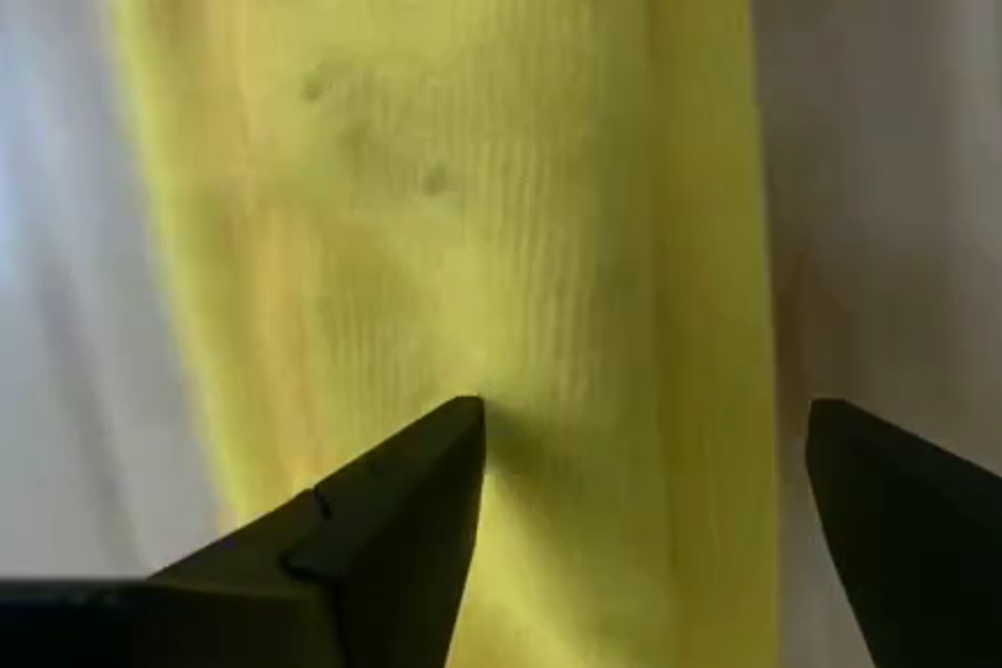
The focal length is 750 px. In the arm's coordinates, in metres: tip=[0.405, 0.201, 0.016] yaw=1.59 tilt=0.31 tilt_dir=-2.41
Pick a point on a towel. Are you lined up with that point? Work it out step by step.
Towel: pixel (496, 231)
Where the gripper would land: (662, 434)
Gap right in the picture ≈ -0.024 m
Gap up in the picture ≈ 0.029 m
Picture right, in the arm's axes = (cos(yaw), sin(yaw)) = (cos(1.59), sin(1.59)) = (-0.019, 1.000)
Picture up, in the arm's axes = (-sin(yaw), cos(yaw)) = (-1.000, -0.019)
Move = gap right · picture right + gap up · picture up = -0.024 · (-0.019, 1.000) + 0.029 · (-1.000, -0.019) = (-0.029, -0.025) m
Target = tip + move = (0.405, 0.201) + (-0.029, -0.025) = (0.376, 0.176) m
Length of the move = √((-0.029)² + (-0.025)²) = 0.038 m
Lined up (within 0.02 m)? 0.038 ≥ 0.02, so no
